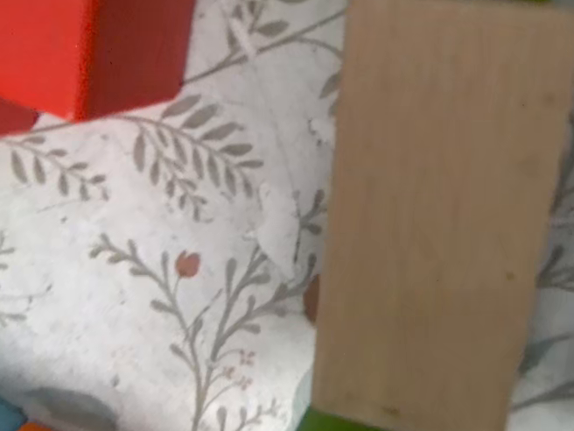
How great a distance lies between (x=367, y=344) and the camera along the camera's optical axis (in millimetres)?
87

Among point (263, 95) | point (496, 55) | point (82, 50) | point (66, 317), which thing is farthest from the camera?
point (66, 317)

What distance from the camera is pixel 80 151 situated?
133 millimetres

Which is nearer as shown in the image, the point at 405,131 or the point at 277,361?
the point at 405,131

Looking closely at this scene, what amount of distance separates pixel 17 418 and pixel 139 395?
3.6 centimetres

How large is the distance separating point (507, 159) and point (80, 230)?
9.9cm

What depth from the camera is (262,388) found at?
0.13 metres

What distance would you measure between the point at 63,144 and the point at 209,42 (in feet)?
0.14

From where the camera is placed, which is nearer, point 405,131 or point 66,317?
point 405,131

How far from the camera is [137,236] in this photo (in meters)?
0.13

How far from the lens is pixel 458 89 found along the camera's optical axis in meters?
0.07

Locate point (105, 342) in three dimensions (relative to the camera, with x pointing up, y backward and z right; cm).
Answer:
(-2.7, -14.5, -4.1)

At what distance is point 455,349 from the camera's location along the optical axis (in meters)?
0.08

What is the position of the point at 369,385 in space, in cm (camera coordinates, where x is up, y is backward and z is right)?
(-2.4, -8.9, 1.3)

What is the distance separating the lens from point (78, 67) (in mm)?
94

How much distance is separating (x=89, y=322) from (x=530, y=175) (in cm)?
10.9

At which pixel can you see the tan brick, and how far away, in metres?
(437, 217), 0.079 metres

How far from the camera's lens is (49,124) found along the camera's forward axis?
13.5cm
